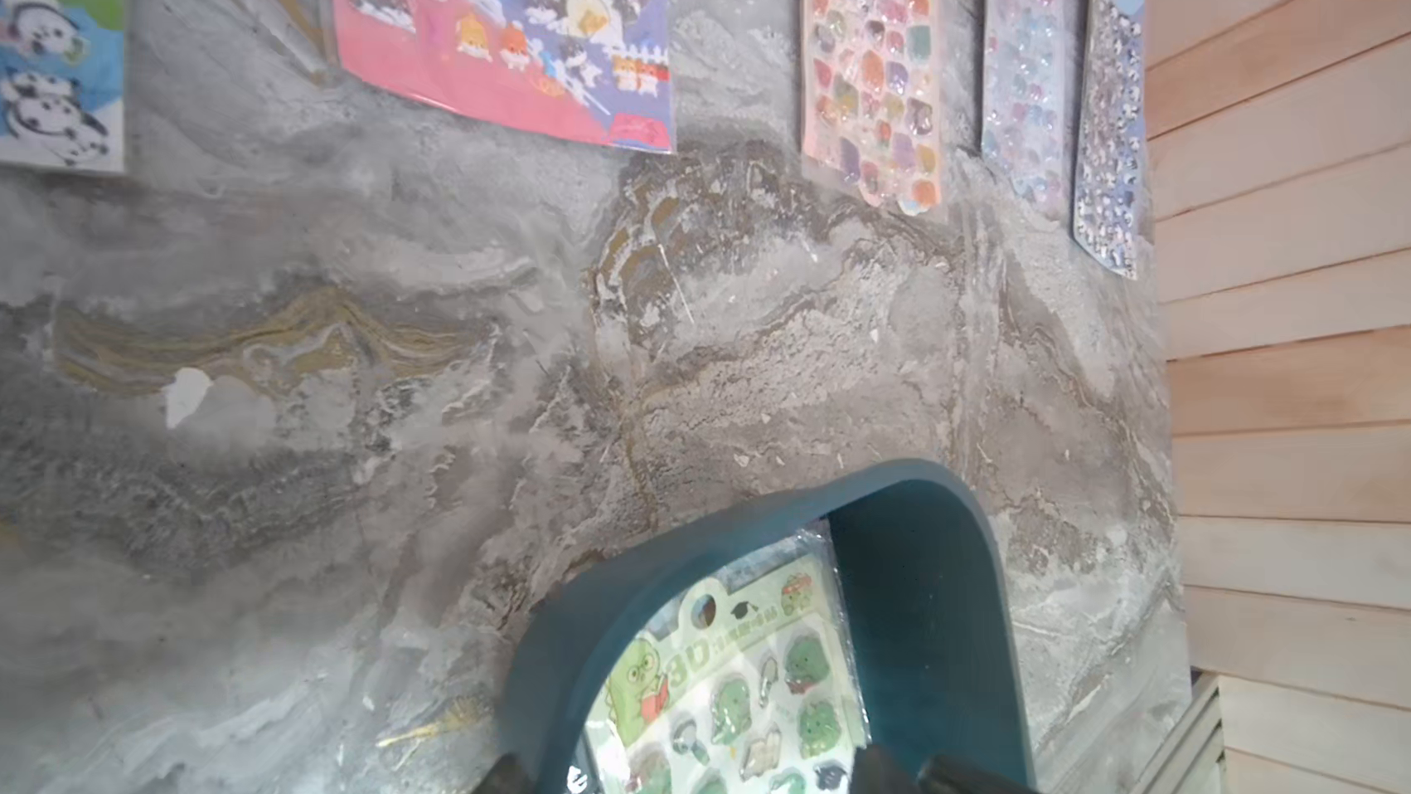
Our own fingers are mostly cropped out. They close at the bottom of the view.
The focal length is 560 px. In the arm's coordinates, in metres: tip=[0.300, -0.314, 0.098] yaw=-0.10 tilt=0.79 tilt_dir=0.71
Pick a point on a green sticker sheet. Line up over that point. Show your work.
Green sticker sheet: at (726, 724)
Spot straight below the gripper: (533, 660)
Gap right in the image ≈ 0.056 m
Gap up in the image ≈ -0.023 m
Image right, in the arm's axes = (cos(yaw), sin(yaw)) = (cos(-0.10), sin(-0.10)) = (0.995, -0.100)
Image up, in the arm's axes = (-sin(yaw), cos(yaw)) = (0.100, 0.995)
Move = gap right × image right + gap up × image up = 0.056 × (0.995, -0.100) + (-0.023) × (0.100, 0.995) = (0.053, -0.028) m
Target = tip + move = (0.300, -0.314) + (0.053, -0.028) = (0.353, -0.342) m
Length of the move = √(0.053² + (-0.028)²) = 0.060 m
Already lined up (within 0.02 m)? 0.060 ≥ 0.02, so no
